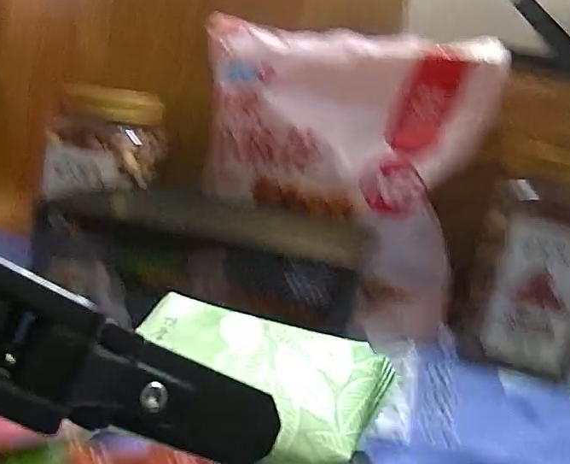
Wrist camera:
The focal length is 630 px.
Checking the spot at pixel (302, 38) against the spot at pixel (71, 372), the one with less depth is the spot at pixel (71, 372).
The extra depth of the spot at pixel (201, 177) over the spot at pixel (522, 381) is 0.158 m.
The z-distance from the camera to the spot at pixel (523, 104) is 0.501 m.
